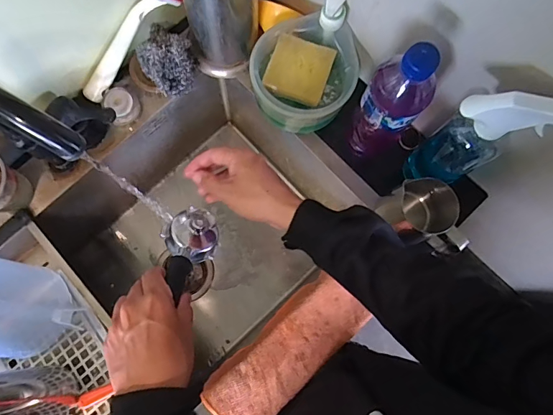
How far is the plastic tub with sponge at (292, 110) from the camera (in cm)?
55.9
